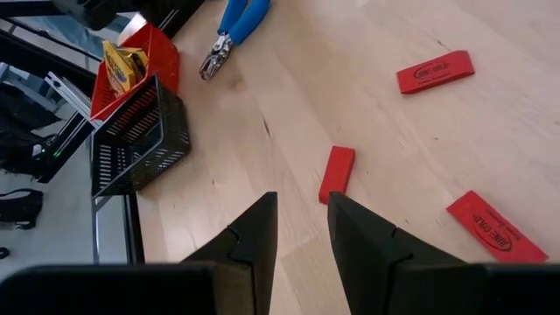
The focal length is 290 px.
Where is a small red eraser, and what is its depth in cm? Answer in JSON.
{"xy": [500, 237], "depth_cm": 16.5}
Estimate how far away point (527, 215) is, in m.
0.167
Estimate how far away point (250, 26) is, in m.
0.354
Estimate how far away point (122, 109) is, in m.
0.397
